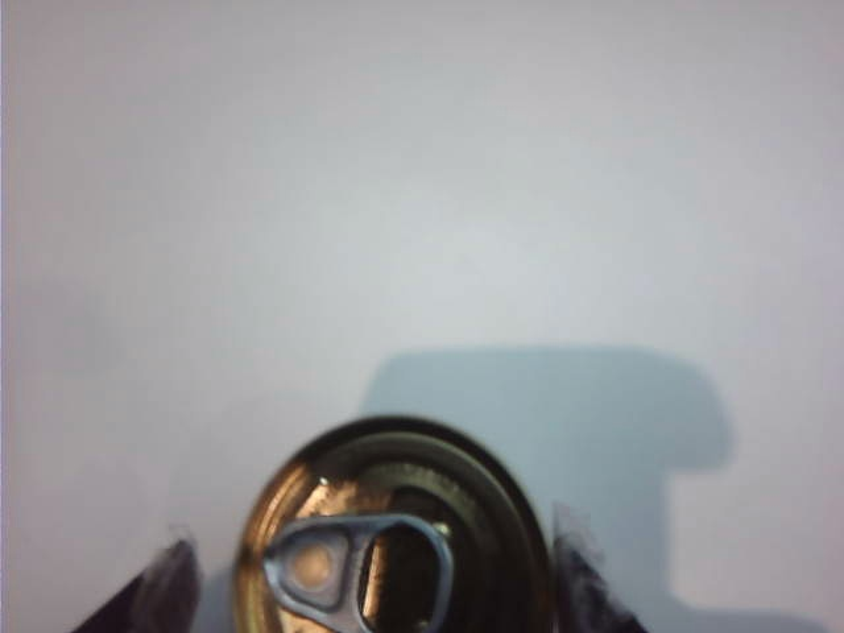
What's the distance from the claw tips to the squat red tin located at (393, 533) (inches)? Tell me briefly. roughly 0.3 in
